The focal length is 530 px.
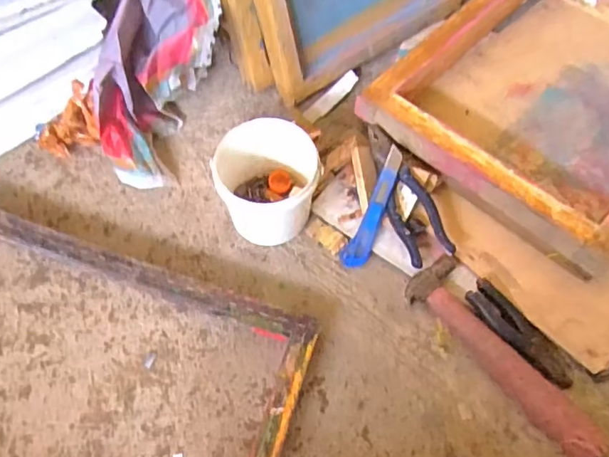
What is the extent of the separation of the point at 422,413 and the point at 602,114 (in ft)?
1.624

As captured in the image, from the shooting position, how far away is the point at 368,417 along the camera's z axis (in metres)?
0.604

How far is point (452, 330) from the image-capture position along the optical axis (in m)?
0.647

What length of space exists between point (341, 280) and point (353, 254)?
38mm

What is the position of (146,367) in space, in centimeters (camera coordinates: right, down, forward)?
(-18.6, 16.4, 62.1)

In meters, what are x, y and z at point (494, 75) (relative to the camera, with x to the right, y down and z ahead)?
(0.281, -0.227, 0.813)

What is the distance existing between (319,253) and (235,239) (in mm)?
114

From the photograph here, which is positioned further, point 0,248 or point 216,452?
point 0,248

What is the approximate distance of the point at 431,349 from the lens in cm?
64.4

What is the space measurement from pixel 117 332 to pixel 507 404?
46.1 cm

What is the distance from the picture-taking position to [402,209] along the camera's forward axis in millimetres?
694

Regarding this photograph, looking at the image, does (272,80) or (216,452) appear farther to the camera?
(272,80)

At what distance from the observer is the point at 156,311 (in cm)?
65.4

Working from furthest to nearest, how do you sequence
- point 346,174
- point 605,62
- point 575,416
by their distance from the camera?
point 605,62 → point 346,174 → point 575,416

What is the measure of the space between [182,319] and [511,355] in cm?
38.2

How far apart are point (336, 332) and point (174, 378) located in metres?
0.200

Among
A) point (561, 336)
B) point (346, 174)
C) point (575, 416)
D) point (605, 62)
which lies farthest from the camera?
point (605, 62)

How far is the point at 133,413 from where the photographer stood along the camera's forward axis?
596 millimetres

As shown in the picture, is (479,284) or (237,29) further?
(237,29)

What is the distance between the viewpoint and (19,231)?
0.647 metres

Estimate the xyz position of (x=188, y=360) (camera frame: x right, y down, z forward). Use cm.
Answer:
(-13.9, 15.7, 62.9)

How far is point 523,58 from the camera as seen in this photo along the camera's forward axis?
0.831 meters

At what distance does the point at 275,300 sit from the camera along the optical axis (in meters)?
0.672
